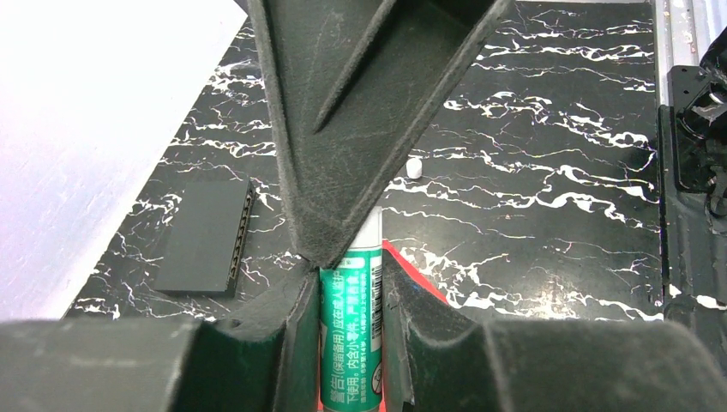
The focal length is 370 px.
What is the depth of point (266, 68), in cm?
9.4
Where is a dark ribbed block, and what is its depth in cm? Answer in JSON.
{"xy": [206, 236], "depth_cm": 49.2}
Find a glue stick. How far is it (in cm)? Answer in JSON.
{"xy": [350, 343], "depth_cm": 10.9}
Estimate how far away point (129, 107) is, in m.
0.554
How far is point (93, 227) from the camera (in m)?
0.533
